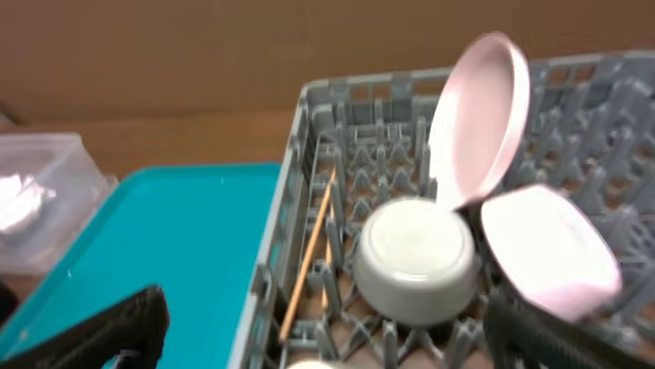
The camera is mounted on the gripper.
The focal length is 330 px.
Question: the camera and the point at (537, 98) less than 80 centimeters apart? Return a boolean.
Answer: true

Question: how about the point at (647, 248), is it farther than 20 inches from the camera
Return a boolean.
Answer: false

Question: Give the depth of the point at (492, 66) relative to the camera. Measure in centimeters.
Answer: 33.6 centimeters

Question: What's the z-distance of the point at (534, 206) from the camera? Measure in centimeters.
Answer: 26.9 centimeters

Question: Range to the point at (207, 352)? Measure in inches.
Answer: 13.3 inches

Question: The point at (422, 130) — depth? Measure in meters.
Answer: 0.475 meters

